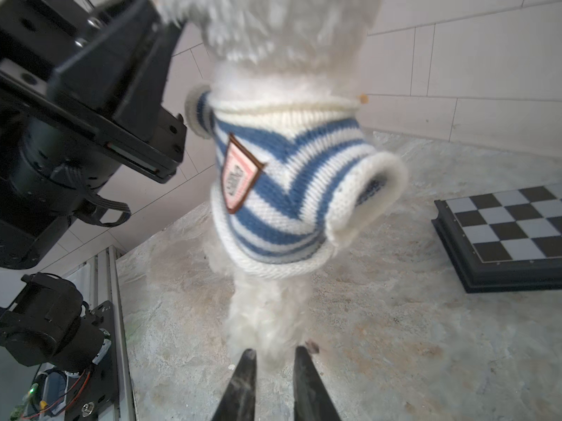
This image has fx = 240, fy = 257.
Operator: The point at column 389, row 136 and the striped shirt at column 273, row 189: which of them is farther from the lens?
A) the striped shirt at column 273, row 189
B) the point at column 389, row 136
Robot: B
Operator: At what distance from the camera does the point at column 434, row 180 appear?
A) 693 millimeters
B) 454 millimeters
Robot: B
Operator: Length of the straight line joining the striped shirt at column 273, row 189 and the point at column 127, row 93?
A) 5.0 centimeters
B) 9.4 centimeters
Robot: B
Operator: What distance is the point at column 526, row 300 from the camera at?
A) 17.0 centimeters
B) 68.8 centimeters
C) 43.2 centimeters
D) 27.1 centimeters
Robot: D
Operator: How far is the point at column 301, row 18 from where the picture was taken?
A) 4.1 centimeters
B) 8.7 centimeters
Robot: B
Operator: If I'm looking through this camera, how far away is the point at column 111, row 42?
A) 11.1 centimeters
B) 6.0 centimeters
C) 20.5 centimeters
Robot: A
